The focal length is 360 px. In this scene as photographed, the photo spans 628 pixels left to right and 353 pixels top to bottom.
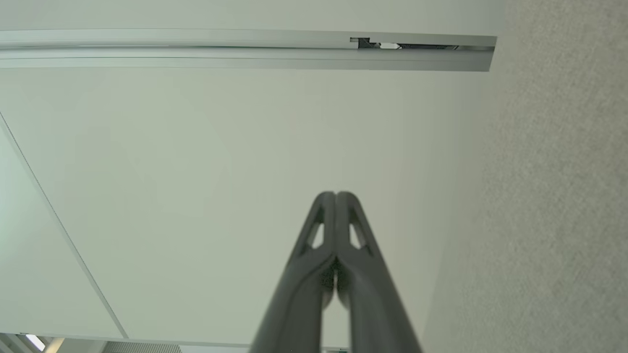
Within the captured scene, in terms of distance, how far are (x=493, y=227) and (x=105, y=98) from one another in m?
0.75

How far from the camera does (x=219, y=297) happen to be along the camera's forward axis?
42.40 inches

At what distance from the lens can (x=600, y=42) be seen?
6.95 inches

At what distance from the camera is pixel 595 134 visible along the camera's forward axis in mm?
178

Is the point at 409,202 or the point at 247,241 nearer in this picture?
the point at 409,202

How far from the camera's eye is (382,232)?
0.88m

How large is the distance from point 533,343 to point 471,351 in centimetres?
13.5

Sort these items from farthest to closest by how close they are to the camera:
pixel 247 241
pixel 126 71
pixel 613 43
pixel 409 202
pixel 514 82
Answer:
pixel 247 241
pixel 409 202
pixel 126 71
pixel 514 82
pixel 613 43

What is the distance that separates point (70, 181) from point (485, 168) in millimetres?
900

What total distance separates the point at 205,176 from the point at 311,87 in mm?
329

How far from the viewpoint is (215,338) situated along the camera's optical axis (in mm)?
1182

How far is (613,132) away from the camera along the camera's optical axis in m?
0.17

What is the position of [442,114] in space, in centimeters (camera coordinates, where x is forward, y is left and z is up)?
(69.7, -25.8, 12.5)

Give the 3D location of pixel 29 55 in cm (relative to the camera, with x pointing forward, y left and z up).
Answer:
(69.2, 53.9, 23.0)

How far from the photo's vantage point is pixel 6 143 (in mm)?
801

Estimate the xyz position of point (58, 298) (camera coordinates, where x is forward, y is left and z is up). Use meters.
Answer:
(1.113, 0.784, -0.375)

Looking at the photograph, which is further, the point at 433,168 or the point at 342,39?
the point at 433,168

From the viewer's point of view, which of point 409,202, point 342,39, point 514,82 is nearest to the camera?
point 514,82

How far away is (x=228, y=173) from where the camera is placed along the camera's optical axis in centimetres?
82.3

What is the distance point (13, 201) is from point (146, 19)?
2.000ft

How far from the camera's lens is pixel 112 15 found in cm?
64.4

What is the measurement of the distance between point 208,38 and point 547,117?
58.9 centimetres
